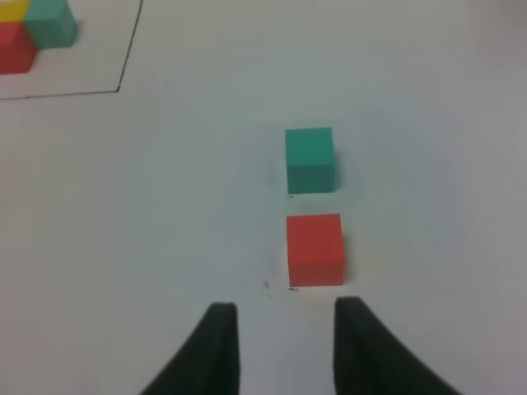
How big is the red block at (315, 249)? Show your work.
Actual size ≈ 5.2 cm
Opposite edges: (314, 215), (317, 284)
Apparent size = √((317 - 314)² + (284 - 215)²) = 69 px
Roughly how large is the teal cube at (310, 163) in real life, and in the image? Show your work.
Actual size ≈ 5.3 cm
Opposite edges: (309, 129), (312, 192)
Apparent size = √((312 - 309)² + (192 - 129)²) = 63 px
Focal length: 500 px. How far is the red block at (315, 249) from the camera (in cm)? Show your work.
Distance = focal length × actual size / apparent size = 500 × 5.2 / 69 = 37.7 cm
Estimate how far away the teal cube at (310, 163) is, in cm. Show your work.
Distance = focal length × actual size / apparent size = 500 × 5.3 / 63 = 42.1 cm
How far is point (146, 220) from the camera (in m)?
0.42
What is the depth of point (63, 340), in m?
0.36
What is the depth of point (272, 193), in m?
0.43
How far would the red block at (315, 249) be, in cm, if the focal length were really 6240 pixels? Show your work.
Distance = focal length × actual size / apparent size = 6240 × 5.2 / 69 = 470.3 cm
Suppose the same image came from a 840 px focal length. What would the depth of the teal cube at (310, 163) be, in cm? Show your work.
Distance = focal length × actual size / apparent size = 840 × 5.3 / 63 = 70.7 cm
